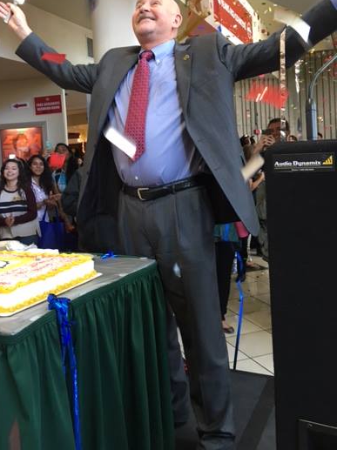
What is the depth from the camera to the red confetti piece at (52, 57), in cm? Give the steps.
Edge pixels: (42, 54), (65, 60)
Actual size parallel to the image plane ≈ 9.7 cm
Size in pixels = √((65 − 42)² + (60 − 54)²) = 24 px
Focal length ≈ 480 px
Depth = focal length × actual size ÷ size in pixels = 480 × 9.7 ÷ 24 = 194.0 cm
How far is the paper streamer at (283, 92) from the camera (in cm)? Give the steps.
Edge pixels: (283, 31), (283, 140)
Actual size parallel to the image plane ≈ 35.9 cm
Size in pixels = 140 − 31 = 109 px
Depth = focal length × actual size ÷ size in pixels = 480 × 35.9 ÷ 109 = 158.1 cm
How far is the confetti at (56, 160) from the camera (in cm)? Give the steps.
Edge pixels: (47, 160), (65, 160)
Actual size parallel to the image plane ≈ 20.9 cm
Size in pixels = 65 − 47 = 18 px
Depth = focal length × actual size ÷ size in pixels = 480 × 20.9 ÷ 18 = 557.3 cm
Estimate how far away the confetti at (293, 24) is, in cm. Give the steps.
Edge pixels: (275, 10), (309, 34)
Actual size parallel to the image plane ≈ 13.3 cm
Size in pixels = √((309 − 275)² + (34 − 10)²) = 42 px
Depth = focal length × actual size ÷ size in pixels = 480 × 13.3 ÷ 42 = 152.0 cm
